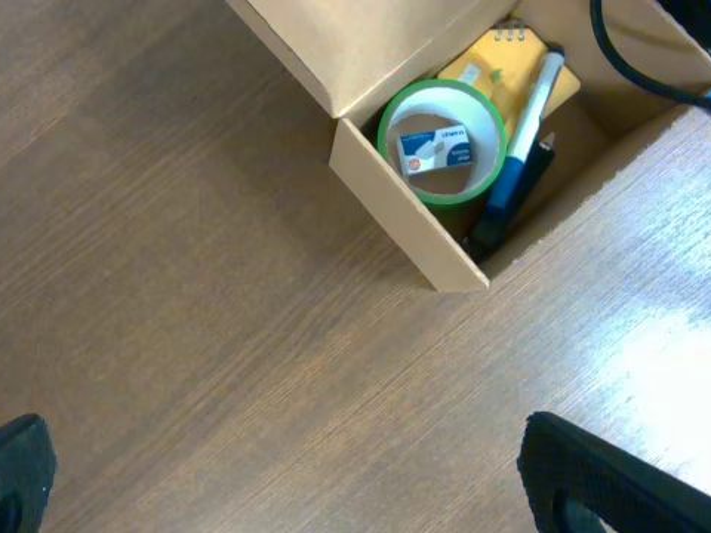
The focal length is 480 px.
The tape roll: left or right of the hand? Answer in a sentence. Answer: Compared with the jaws, the tape roll is off to the right.
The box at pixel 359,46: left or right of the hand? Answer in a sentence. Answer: Compared with the jaws, the box at pixel 359,46 is off to the right.
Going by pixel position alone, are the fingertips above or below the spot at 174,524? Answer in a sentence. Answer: In the picture, the fingertips are above the spot at 174,524.
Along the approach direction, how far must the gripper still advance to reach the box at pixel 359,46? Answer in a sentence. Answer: Along the gripper's pointing direction, the box at pixel 359,46 lies ahead of the fingertips by 246 millimeters.
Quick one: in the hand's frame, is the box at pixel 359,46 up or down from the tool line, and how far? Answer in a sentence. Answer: The TCP, moving up or down in the end effector's frame to center on the box at pixel 359,46, needs to go 65 millimeters up.
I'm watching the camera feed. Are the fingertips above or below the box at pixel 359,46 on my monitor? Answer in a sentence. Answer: In the photo, the fingertips are below the box at pixel 359,46.
